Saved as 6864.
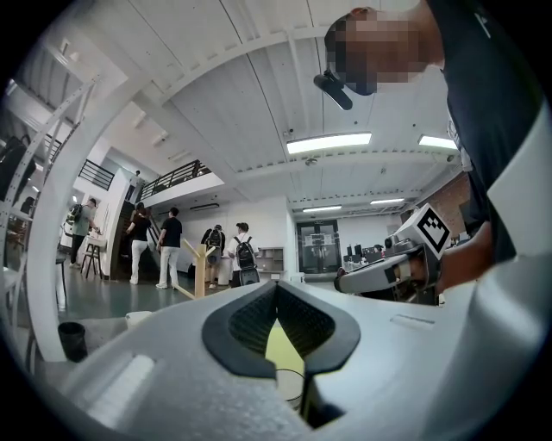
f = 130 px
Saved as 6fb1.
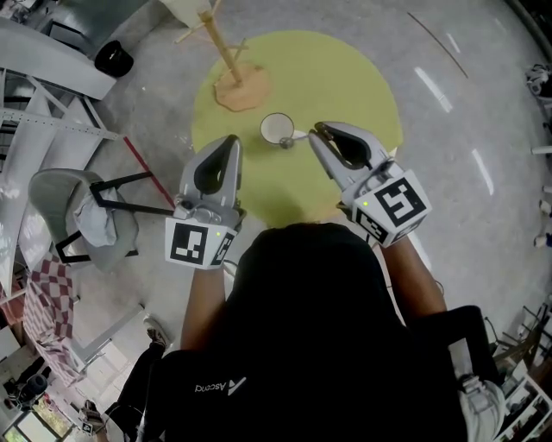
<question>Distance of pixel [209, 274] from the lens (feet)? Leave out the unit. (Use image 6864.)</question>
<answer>10.0</answer>
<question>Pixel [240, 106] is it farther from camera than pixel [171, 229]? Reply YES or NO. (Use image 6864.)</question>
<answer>NO</answer>
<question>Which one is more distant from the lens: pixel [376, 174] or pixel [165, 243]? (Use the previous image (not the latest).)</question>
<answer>pixel [376, 174]</answer>
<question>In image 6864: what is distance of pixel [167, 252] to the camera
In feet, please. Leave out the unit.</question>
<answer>7.5</answer>
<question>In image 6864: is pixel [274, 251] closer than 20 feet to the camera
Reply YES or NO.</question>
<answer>YES</answer>
